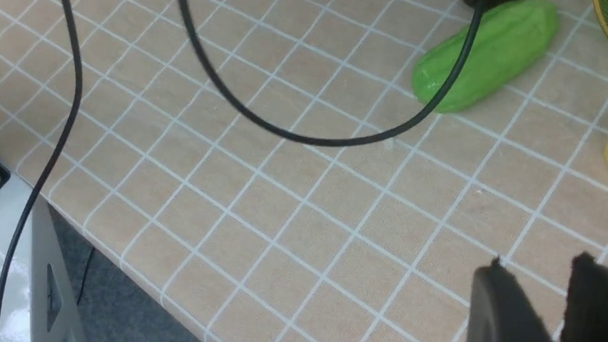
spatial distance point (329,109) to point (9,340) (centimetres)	32.7
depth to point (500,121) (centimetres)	46.1
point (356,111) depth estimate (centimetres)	49.4
